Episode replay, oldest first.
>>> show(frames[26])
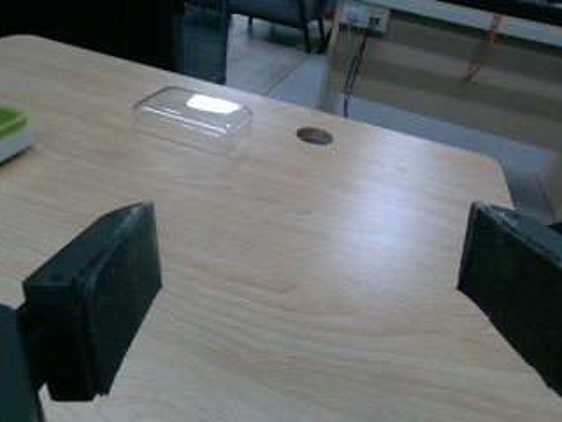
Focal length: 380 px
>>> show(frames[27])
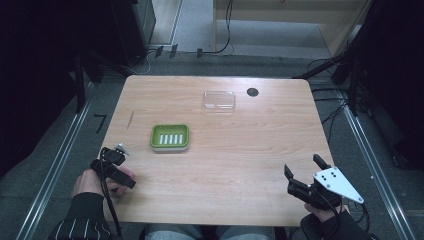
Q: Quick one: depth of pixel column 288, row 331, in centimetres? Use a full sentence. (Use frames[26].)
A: From the lens, pixel column 288, row 331 is about 25.8 centimeters away.
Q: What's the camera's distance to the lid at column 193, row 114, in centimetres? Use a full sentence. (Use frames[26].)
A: The lid at column 193, row 114 appears at a camera distance of 44.4 centimeters.
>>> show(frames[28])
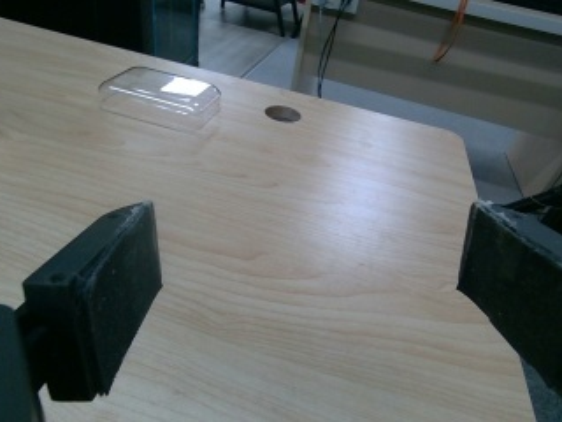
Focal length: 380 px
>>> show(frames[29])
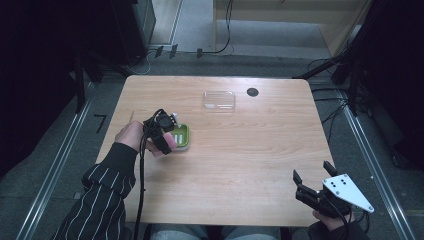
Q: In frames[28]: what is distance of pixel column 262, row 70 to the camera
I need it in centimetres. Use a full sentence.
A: Pixel column 262, row 70 sits 235.6 centimeters from the camera.
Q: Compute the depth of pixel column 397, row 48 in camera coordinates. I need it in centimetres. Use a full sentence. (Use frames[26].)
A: The depth of pixel column 397, row 48 is 133.6 centimeters.
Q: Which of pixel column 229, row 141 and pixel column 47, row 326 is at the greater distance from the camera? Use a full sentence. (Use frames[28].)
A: Comparing pixel column 47, row 326 and pixel column 229, row 141, the more distant object is pixel column 229, row 141.
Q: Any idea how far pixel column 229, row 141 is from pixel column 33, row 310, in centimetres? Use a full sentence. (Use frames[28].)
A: The estimated distance from pixel column 33, row 310 to pixel column 229, row 141 is 38.0 centimeters.
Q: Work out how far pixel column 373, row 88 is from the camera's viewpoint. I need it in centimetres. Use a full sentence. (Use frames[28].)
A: Pixel column 373, row 88 sits 147.1 centimeters from the camera.
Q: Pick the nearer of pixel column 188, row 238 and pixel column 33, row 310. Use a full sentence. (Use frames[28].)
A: Between pixel column 33, row 310 and pixel column 188, row 238, the nearer to the camera turns out to be pixel column 33, row 310.
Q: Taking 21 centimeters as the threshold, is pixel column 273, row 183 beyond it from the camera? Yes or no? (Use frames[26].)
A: Yes.
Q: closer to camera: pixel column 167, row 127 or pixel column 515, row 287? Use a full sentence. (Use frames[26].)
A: Measured from the camera, the closer of pixel column 167, row 127 and pixel column 515, row 287 is pixel column 515, row 287.
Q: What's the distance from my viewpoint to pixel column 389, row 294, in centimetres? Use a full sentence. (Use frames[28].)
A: The scene depth at pixel column 389, row 294 is 29.0 centimeters.
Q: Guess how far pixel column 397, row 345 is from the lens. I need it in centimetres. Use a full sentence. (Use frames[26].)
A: From where the picture was taken, pixel column 397, row 345 is about 26.0 centimeters away.
